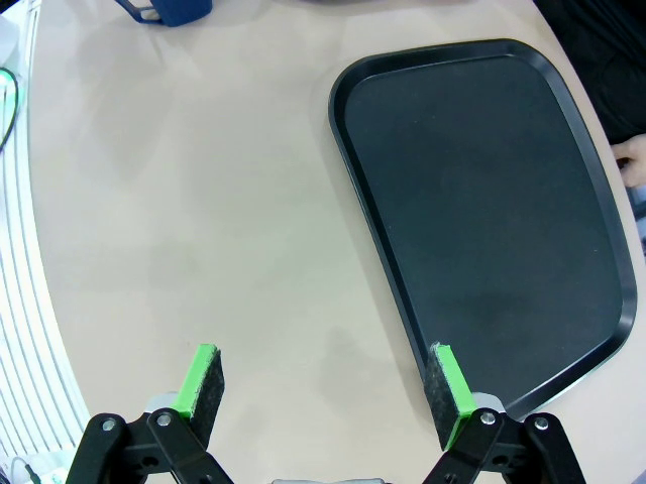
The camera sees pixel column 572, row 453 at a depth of 6.5 centimeters.
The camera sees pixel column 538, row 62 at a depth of 30.5 centimeters.
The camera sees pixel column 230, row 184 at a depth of 28.0 centimeters.
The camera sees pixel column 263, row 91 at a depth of 28.9 centimeters.
